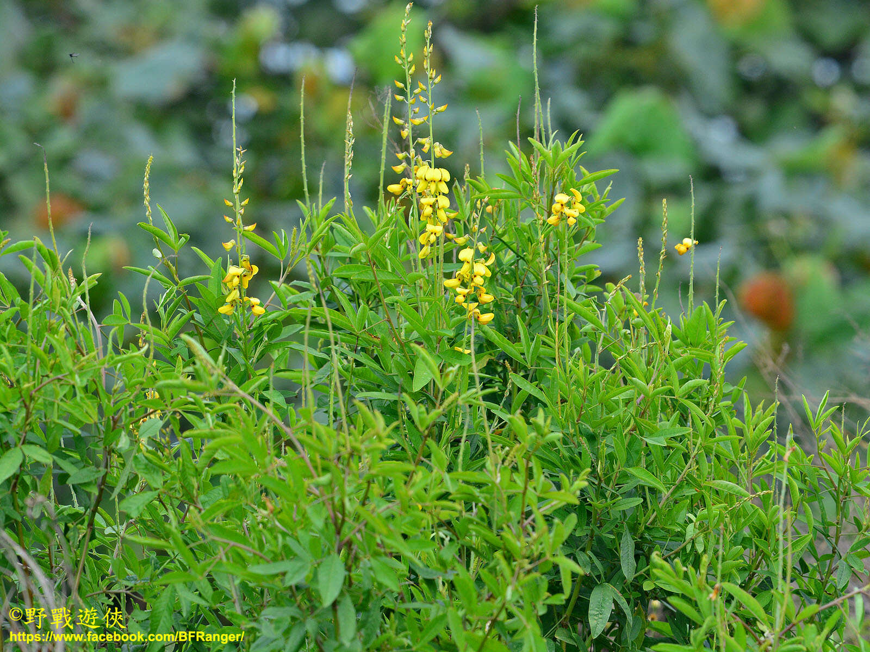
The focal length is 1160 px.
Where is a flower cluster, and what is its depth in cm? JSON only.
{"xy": [412, 159], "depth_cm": 126.4}
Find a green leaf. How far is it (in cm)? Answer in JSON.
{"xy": [600, 608], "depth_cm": 117.0}
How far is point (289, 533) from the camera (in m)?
1.079
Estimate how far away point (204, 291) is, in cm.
125.8
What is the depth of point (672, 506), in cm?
125.6
